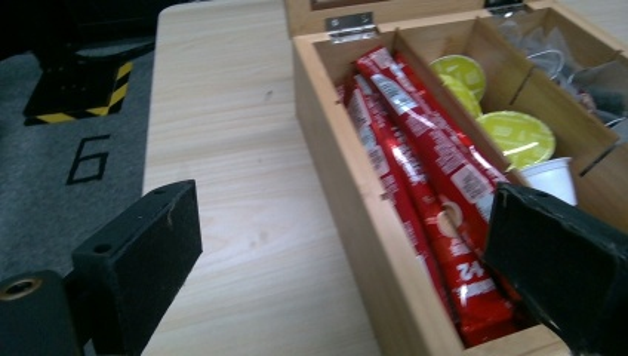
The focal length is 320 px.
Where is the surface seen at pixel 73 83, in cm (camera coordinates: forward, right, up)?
(130.4, -98.6, 38.7)

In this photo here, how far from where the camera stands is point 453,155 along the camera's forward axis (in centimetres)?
15.6

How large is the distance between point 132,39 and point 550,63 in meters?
1.726

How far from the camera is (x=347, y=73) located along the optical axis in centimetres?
25.8

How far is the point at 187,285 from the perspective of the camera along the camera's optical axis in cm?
20.1

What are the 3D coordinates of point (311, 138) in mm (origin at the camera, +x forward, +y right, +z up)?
(246, -2, 30)

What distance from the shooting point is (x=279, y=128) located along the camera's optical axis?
28.4 centimetres

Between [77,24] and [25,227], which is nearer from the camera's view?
[25,227]

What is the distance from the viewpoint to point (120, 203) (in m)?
0.971

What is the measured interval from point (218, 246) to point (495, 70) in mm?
243

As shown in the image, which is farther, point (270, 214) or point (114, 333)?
point (270, 214)

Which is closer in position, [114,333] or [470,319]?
[114,333]

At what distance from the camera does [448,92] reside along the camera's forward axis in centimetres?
20.0

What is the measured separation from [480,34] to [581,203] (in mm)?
144

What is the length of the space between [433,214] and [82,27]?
1798 mm

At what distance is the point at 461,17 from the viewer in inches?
10.09

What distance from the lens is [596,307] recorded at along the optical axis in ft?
0.201
